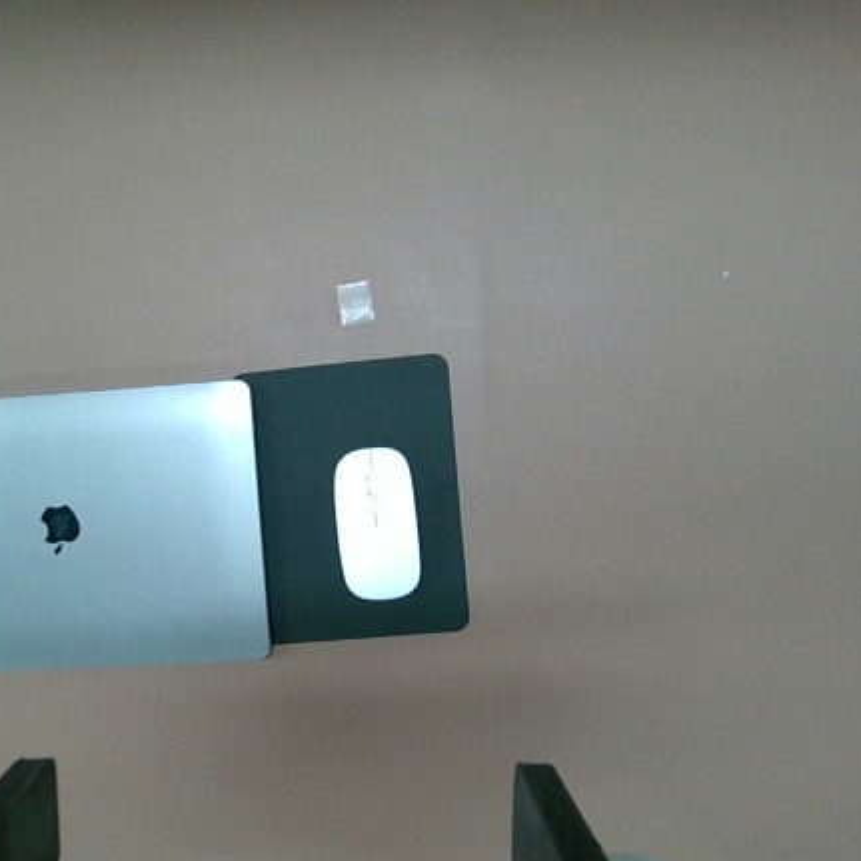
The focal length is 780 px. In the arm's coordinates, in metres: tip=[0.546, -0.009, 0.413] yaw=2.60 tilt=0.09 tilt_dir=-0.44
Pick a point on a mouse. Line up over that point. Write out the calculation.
Mouse: at (376, 518)
Where the gripper would land: (375, 516)
Offset right in the picture: about 0.001 m
Offset up in the picture: about -0.002 m
Picture right, in the arm's axes = (cos(yaw), sin(yaw)) = (cos(2.60), sin(2.60)) = (-0.857, 0.516)
Picture up, in the arm's axes = (-sin(yaw), cos(yaw)) = (-0.516, -0.857)
Move = offset right * picture right + offset up * picture up = 0.001 * (-0.857, 0.516) + (-0.002) * (-0.516, -0.857) = (0.000, 0.002) m
Goal = tip + move = (0.546, -0.009) + (0.000, 0.002) = (0.546, -0.007) m
Length of the move = sqrt(0.000^2 + 0.002^2) = 0.002 m
Already lined up (within 0.02 m)? 0.002 < 0.02, so yes
